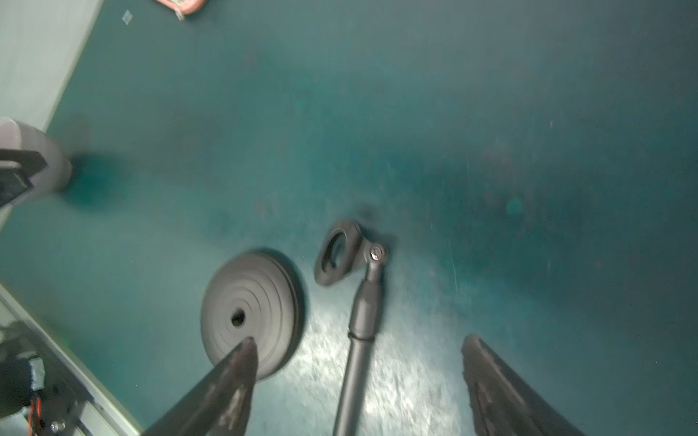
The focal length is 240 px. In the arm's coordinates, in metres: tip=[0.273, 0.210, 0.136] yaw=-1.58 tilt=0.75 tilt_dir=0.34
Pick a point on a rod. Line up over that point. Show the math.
Rod: pixel (364, 313)
Spot straight below the gripper: (399, 310)
Offset right in the picture: about -0.029 m
Offset up in the picture: about -0.002 m
Picture right, in the arm's axes = (cos(yaw), sin(yaw)) = (cos(-1.58), sin(-1.58)) = (-0.009, -1.000)
Picture up, in the arm's axes = (-sin(yaw), cos(yaw)) = (1.000, -0.009)
Move = offset right * picture right + offset up * picture up = -0.029 * (-0.009, -1.000) + (-0.002) * (1.000, -0.009) = (-0.002, 0.029) m
Target = tip + move = (0.273, 0.210) + (-0.002, 0.029) = (0.271, 0.239) m
Distance to move = sqrt((-0.002)^2 + 0.029^2) = 0.029 m
Already lined up (within 0.02 m)? 0.029 >= 0.02, so no
